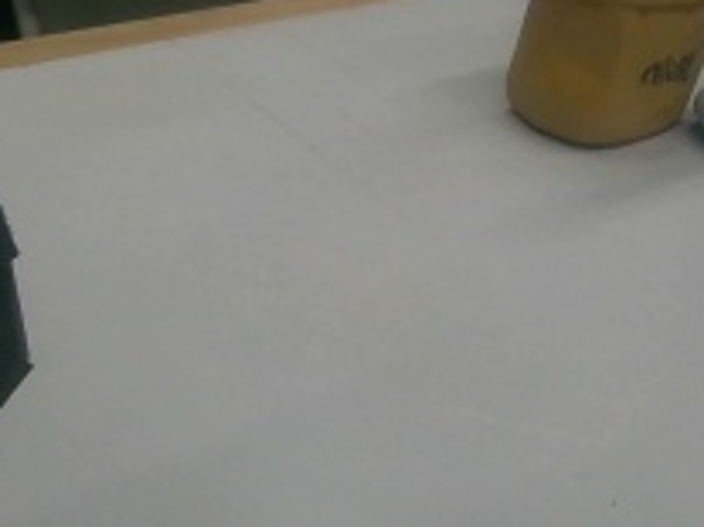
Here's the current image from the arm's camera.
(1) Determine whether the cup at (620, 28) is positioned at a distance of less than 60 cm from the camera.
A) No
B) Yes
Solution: B
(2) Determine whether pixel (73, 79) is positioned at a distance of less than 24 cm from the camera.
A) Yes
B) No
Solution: B
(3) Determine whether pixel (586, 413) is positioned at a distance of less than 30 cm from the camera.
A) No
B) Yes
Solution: B
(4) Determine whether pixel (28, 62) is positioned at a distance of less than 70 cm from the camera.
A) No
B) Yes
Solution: B
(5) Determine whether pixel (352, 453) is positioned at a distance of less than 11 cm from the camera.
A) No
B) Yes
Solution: A
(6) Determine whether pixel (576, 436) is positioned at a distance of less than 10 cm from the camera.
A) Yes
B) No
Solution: B
